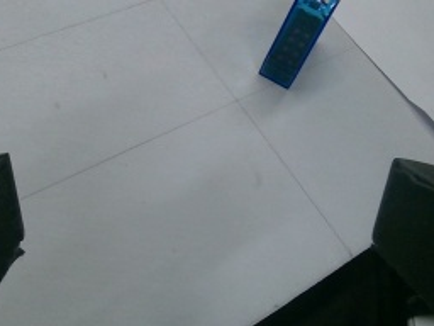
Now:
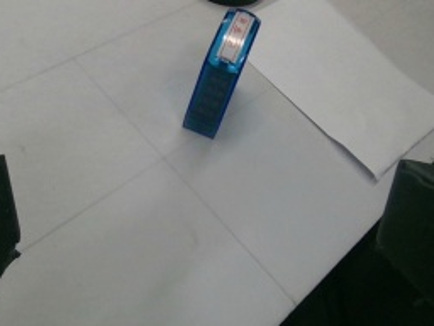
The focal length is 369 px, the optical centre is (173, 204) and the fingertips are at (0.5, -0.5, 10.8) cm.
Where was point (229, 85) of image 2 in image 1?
[312, 36]
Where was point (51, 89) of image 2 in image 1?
[136, 23]
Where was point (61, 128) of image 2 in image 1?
[142, 60]
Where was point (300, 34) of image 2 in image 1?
out of view
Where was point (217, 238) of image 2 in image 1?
[281, 181]
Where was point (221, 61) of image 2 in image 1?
[311, 3]
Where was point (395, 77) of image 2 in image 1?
out of view
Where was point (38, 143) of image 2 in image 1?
[119, 71]
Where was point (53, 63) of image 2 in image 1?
[140, 0]
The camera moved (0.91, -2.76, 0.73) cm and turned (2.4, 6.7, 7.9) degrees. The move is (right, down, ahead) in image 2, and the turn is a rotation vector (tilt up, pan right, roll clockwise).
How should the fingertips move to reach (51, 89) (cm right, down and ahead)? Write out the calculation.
In image 1: (136, 23)
Lens distortion: small
With the camera's turn undone = (136, 23) rotated by (-2.4, -6.7, -7.9) degrees = (69, 48)
Disparity in y = 48 - 89 = -41 px
Pixels from centre = 48 - 204 = -156 px
Depth = (focal length × move down - pixels from centre × move ahead) / disparity = (369 × (-2.76) - (-156) × 0.73) / (-41) = (-1018.44 - (-113.88)) / (-41) = -904.56 / (-41) = 22.1 cm
Right of the camera = (x - centre x) × depth / focal length = (51 - 173) × 22.1 / 369 = -7.3 cm
Down from the camera = (y - centre y) × depth / focal length = (89 - 204) × 22.1 / 369 = -6.9 cm
Offset = (right, down, depth) - fingertips = (-7.3, -6.9, 22.1) - (0.5, -0.5, 10.8) = (-7.8, -6.4, 11.3) cm
If I closed now, would that point be between the fingertips? no
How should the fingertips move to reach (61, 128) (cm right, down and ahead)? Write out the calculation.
In image 1: (142, 60)
Lens distortion: small
With the camera's turn undone = (142, 60) rotated by (-2.4, -6.7, -7.9) degrees = (80, 83)
Disparity in y = 83 - 128 = -45 px
Pixels from centre = 83 - 204 = -121 px
Depth = (focal length × move down - pixels from centre × move ahead) / disparity = (369 × (-2.76) - (-121) × 0.73) / (-45) = (-1018.44 - (-88.33)) / (-45) = -930.11 / (-45) = 20.7 cm
Right of the camera = (x - centre x) × depth / focal length = (61 - 173) × 20.7 / 369 = -6.3 cm
Down from the camera = (y - centre y) × depth / focal length = (128 - 204) × 20.7 / 369 = -4.3 cm
Offset = (right, down, depth) - fingertips = (-6.3, -4.3, 20.7) - (0.5, -0.5, 10.8) = (-6.8, -3.8, 9.9) cm
If I closed now, would that point be between the fingertips? no
